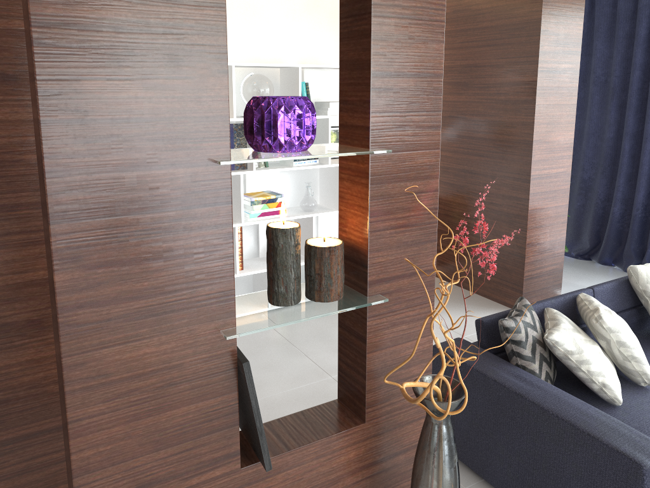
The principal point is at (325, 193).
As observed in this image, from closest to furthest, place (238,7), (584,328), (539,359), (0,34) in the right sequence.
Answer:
(0,34)
(539,359)
(584,328)
(238,7)

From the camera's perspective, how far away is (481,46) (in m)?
4.30

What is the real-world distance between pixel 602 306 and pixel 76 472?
2.53 metres

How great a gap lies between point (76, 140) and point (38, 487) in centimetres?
185

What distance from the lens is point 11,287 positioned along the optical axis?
190 centimetres

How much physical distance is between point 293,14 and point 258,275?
1.95m

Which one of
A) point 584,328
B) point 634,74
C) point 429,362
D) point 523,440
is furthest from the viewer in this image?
point 634,74

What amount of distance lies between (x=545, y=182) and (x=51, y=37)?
391 centimetres

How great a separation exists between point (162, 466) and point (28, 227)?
4.13 ft

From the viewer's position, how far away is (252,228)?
4.24 m

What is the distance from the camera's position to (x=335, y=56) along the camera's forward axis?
437cm

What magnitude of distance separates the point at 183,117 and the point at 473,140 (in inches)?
153

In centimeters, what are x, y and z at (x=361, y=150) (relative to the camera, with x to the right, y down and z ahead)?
(7, -8, 103)

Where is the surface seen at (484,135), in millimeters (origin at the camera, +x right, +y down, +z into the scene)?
(1236, -457, 4360)

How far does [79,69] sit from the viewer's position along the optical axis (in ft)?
2.55

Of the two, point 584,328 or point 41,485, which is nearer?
point 41,485

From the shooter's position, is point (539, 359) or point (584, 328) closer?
point (539, 359)

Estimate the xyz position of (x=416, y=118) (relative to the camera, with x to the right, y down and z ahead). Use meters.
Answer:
(0.18, -0.15, 1.09)

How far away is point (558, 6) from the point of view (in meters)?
3.89

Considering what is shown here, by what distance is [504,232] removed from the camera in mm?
4277

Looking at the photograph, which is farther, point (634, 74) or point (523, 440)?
point (634, 74)

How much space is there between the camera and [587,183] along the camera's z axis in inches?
214

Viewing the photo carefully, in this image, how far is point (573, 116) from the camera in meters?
4.16
